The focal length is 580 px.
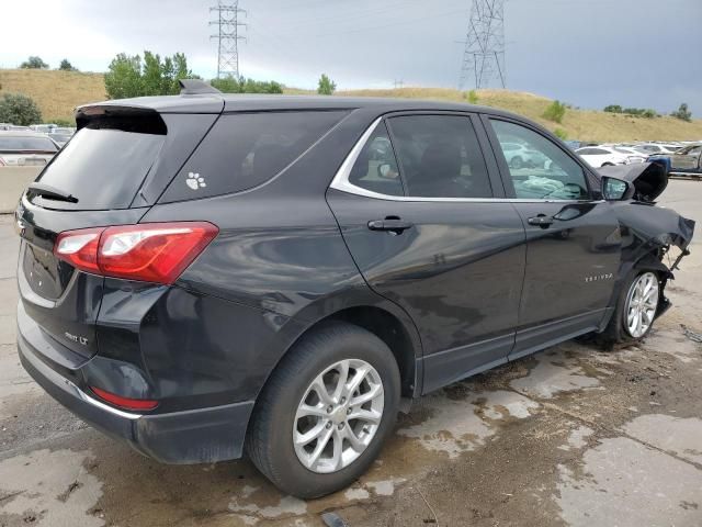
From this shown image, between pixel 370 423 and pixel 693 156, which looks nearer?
pixel 370 423

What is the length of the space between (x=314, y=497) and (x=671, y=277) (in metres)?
3.72

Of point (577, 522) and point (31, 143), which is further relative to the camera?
point (31, 143)

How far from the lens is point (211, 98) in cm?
254

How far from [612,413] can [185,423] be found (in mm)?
2674

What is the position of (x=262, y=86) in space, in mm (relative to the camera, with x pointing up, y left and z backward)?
(19998, 9968, -65562)

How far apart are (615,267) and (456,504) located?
2.33 metres

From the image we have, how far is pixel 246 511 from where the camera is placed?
8.50ft

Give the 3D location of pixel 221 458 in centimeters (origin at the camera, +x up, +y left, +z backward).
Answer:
(-78, 52, -233)

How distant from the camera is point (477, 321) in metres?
3.17

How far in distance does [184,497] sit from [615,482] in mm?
2082

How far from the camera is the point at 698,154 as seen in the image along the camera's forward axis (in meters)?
24.8

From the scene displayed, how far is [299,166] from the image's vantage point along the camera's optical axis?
2.53m

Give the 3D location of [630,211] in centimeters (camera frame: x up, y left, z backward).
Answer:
(38, -206, -429)

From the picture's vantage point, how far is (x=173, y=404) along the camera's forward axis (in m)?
2.16

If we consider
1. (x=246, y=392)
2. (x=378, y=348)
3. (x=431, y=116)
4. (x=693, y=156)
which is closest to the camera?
(x=246, y=392)

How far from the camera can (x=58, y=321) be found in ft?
7.68

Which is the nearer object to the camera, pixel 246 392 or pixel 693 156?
pixel 246 392

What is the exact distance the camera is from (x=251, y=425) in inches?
95.7

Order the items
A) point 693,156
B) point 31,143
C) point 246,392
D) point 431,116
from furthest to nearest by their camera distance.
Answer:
point 693,156, point 31,143, point 431,116, point 246,392

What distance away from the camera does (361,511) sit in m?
2.60

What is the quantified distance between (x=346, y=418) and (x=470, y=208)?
1.29 meters

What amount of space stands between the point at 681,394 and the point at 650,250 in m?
1.16
